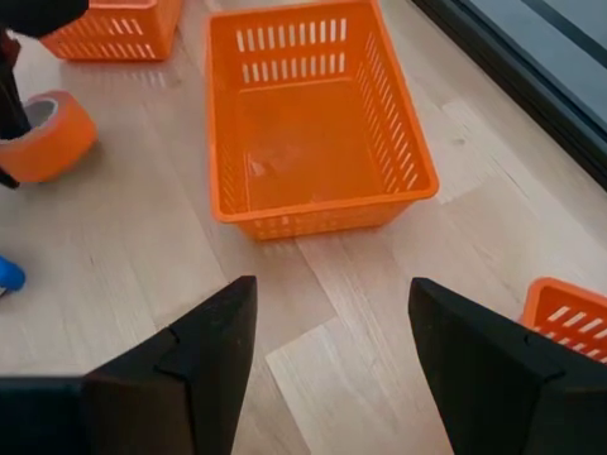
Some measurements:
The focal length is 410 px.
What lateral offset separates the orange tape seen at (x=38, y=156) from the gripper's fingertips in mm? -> Left by 164 mm
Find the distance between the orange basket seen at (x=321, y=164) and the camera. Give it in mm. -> 277 mm
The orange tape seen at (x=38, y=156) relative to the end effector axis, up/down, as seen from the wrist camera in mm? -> Up by 10 mm
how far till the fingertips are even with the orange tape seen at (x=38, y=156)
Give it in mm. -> 143 mm
